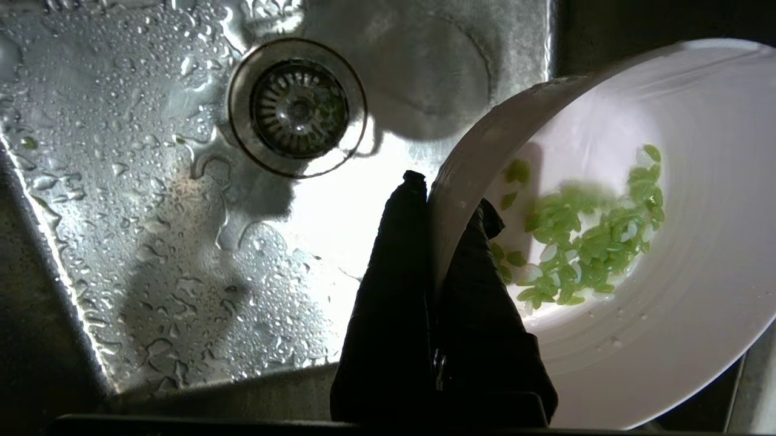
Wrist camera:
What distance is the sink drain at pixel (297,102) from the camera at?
About 34.8 centimetres
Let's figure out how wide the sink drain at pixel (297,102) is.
About 11.9 centimetres
